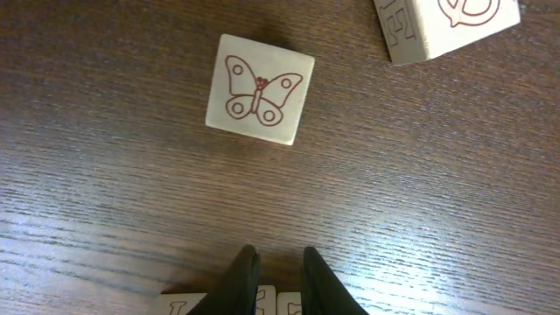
Query: Side offset from my fingertips to the corner cube @ (450, 25) in inches? Answer in a sentence.
Result: I'd say 2.1 in to the right.
Query: How far apart sideways are the gripper tips and the butterfly cube @ (261, 89), and in what direction in inches? Tell me briefly.
Result: Probably 0.2 in to the left.
Query: If the gripper moves 1.5 in in the direction it points, is it still short of the corner cube @ (450, 25), or not? (Y/N)
Result: N
Query: Estimate depth: the butterfly cube @ (261, 89). Use inches. Tell me briefly.
Result: Roughly 3.6 in.
